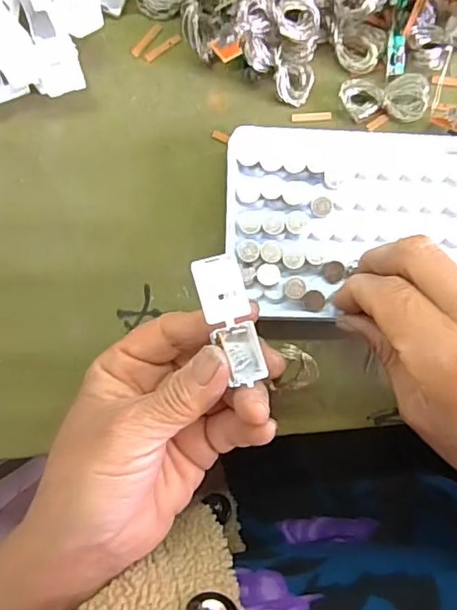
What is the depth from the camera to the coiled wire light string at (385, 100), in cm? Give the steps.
Edge pixels: (338, 98), (433, 98)
Actual size parallel to the image plane ≈ 5.1 cm
Size in the image = 433 − 338 = 95 px
Focal length ≈ 550 px
Depth = focal length × actual size ÷ size in the image = 550 × 5.1 ÷ 95 = 29.5 cm
